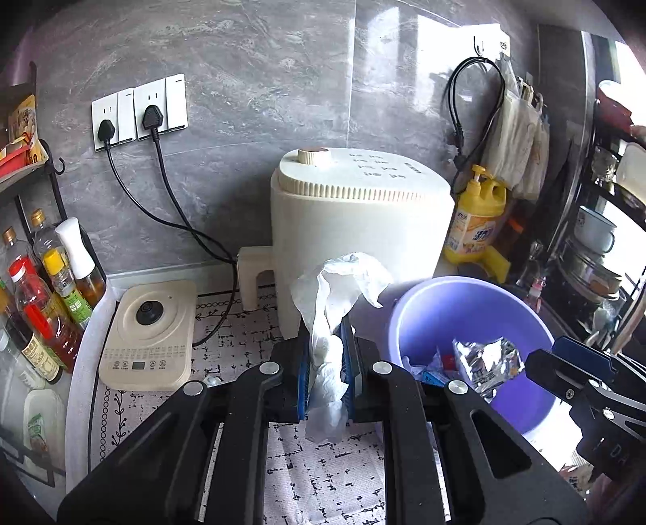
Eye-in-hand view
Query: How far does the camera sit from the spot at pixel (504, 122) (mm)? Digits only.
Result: 367
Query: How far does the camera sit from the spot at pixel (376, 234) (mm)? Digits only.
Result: 214
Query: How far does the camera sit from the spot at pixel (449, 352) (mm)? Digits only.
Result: 275
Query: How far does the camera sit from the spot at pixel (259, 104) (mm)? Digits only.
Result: 314
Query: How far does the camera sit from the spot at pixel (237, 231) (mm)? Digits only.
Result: 424
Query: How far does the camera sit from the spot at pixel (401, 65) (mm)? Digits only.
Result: 322
